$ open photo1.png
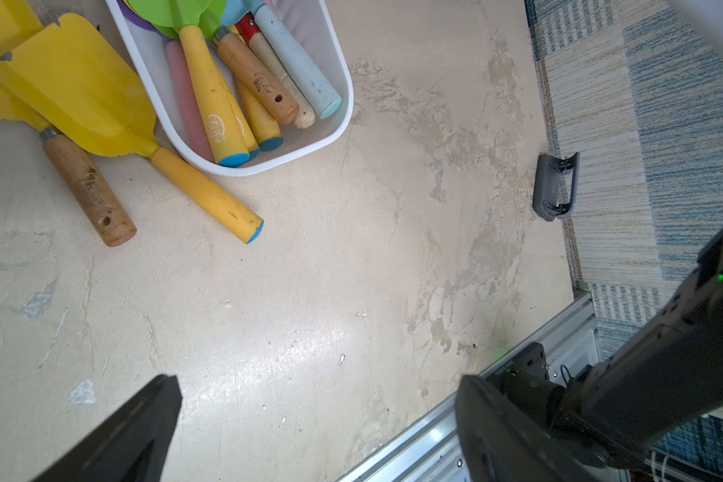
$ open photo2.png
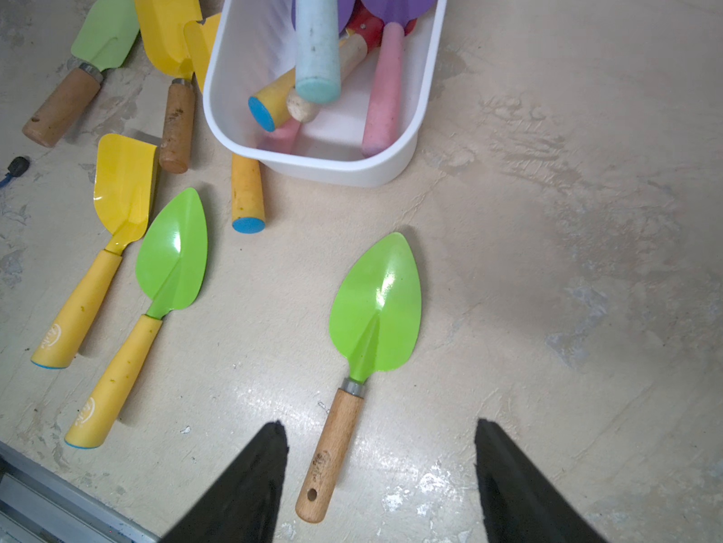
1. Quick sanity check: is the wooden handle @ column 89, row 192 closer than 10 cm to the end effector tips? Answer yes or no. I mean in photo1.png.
No.
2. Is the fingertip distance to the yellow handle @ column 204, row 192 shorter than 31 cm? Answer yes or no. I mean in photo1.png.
Yes.
